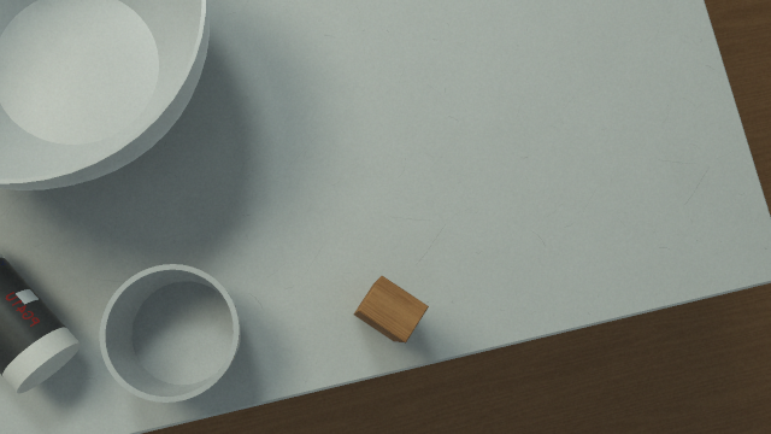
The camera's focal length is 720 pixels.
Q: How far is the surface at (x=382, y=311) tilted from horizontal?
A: Around 0°.
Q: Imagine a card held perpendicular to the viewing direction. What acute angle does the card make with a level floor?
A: Around 10°.
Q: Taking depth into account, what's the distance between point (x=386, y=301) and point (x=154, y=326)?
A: Around 184 mm.
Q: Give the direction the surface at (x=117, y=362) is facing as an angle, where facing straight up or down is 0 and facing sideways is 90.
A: Around 85°.
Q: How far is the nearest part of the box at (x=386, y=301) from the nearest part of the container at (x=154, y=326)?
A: Around 80 mm.
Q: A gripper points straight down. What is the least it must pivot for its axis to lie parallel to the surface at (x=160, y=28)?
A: Around 45°.
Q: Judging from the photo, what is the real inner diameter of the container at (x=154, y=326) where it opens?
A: Around 84 mm.
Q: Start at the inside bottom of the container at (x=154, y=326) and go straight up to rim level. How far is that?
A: Around 50 mm.
